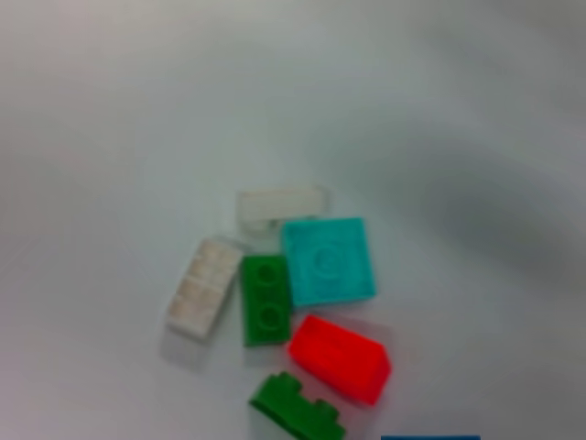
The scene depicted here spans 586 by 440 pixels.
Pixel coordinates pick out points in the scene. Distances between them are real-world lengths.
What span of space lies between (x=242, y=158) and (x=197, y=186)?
2.2 centimetres

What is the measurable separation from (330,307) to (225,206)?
0.056 m

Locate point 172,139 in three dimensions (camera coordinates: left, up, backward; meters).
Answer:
(0.049, 0.033, -0.218)

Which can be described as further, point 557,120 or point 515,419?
point 557,120

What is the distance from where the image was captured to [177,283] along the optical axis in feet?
0.653

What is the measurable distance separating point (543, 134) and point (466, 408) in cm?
13.2

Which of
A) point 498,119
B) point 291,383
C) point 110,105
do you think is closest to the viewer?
point 291,383

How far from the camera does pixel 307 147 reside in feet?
0.756

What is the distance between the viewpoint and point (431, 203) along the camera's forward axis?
234mm

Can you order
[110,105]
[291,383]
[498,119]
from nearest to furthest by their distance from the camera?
[291,383] < [110,105] < [498,119]

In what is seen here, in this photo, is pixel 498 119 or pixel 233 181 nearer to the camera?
pixel 233 181

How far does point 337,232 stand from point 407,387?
62mm

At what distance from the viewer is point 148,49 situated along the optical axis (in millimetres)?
229

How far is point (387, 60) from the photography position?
0.837 ft

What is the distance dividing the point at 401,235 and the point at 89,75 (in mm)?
139

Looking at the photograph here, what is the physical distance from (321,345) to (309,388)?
0.055 ft

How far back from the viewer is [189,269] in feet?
0.634

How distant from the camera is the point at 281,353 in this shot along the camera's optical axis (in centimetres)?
19.9

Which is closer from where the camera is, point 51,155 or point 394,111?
point 51,155

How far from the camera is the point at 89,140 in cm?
21.0

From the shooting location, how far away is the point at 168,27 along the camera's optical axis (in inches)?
9.26

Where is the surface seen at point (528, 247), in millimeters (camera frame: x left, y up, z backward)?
(-97, -10, -237)

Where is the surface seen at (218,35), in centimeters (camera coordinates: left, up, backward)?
(3.4, 8.1, -23.9)
